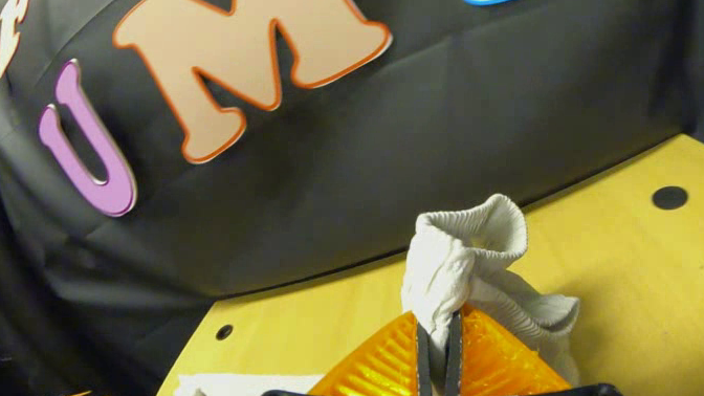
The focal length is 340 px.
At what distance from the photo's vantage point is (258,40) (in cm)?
31.2

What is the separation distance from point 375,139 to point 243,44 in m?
0.19

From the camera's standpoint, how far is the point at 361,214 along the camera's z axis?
0.41m

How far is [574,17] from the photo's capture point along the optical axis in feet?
0.82

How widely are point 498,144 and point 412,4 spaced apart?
7.59 inches

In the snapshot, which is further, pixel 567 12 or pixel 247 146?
pixel 247 146

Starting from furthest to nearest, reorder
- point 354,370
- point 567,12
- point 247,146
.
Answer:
point 247,146 > point 567,12 > point 354,370

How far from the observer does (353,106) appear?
0.34m

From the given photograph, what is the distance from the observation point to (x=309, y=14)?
0.29 metres

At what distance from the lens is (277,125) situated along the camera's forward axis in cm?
36.5

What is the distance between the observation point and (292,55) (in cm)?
31.8

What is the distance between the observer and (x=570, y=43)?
0.27 m

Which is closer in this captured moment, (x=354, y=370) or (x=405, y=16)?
(x=354, y=370)

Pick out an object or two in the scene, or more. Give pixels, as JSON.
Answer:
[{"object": "trousers", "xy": [462, 253]}]

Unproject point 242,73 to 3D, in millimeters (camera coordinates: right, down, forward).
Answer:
(-128, -148, 335)

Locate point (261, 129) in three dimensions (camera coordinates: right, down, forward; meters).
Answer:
(-0.107, -0.085, 0.370)

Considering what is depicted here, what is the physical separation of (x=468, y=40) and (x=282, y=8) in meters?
0.20
